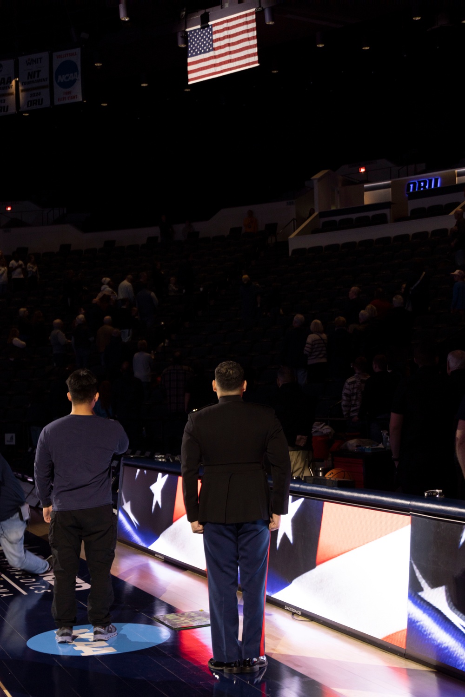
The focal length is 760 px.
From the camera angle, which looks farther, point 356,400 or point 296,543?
point 356,400

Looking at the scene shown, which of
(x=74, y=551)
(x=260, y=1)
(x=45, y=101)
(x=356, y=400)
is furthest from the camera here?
(x=45, y=101)

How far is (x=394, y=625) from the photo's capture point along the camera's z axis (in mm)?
3904

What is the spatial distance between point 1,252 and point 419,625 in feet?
60.2

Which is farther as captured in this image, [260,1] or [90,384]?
[260,1]

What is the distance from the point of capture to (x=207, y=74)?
14.0 m

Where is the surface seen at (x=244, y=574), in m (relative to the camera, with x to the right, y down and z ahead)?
(0.06, 1.12, 3.80)

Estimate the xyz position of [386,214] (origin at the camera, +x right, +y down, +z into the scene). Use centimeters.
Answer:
(371, -324, 1848)

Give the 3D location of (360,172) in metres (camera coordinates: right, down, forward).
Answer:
(4.06, -5.58, 24.27)

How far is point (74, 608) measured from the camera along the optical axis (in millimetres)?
4379

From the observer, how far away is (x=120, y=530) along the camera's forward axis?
7.45 m

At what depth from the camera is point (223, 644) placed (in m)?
3.77

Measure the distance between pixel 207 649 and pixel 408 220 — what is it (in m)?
14.5

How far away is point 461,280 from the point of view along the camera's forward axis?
10922mm

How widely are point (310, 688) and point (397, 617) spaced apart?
606 mm

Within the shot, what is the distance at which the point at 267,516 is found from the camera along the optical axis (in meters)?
3.75

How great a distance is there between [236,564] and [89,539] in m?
1.02

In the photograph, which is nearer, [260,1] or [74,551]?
[74,551]

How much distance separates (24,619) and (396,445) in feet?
8.75

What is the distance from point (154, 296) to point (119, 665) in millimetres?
11927

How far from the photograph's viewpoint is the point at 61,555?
4320mm

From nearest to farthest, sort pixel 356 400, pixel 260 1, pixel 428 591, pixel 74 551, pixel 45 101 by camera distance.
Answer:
1. pixel 428 591
2. pixel 74 551
3. pixel 356 400
4. pixel 260 1
5. pixel 45 101

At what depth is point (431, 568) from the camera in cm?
369
